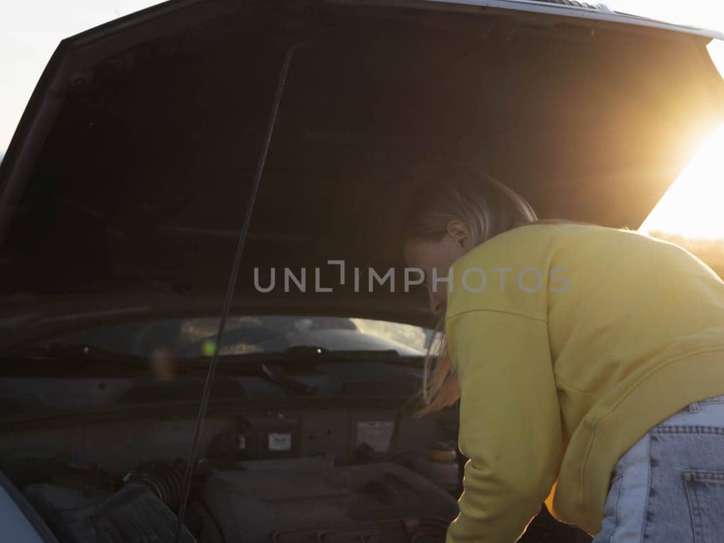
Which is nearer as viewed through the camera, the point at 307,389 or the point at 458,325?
the point at 458,325

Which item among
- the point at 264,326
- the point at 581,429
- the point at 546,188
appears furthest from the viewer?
the point at 264,326

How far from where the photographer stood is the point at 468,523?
1724 millimetres

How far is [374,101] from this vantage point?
252 centimetres

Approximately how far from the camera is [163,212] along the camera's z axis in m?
2.83

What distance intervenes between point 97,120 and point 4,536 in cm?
97

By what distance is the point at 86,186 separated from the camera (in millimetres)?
2549

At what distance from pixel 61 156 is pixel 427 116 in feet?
3.17

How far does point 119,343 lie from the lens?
10.0 feet

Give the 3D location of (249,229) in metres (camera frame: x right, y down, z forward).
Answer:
(-0.35, -0.13, 2.99)

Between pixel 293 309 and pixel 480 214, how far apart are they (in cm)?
152

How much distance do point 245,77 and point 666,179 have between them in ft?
4.25

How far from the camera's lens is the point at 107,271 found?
116 inches

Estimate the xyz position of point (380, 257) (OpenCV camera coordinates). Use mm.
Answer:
(64, -47, 3169)

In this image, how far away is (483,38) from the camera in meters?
1.98

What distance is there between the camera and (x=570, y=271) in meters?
1.73

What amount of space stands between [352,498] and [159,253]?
99 centimetres

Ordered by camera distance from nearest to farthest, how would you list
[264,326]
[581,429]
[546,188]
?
1. [581,429]
2. [546,188]
3. [264,326]

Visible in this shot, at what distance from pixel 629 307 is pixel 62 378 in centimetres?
180

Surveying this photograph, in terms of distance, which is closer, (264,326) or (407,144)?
(407,144)

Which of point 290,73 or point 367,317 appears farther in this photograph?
point 367,317

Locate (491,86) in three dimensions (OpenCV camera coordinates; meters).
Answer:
(0.34, -0.49, 2.45)

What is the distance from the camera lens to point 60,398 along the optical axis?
109 inches
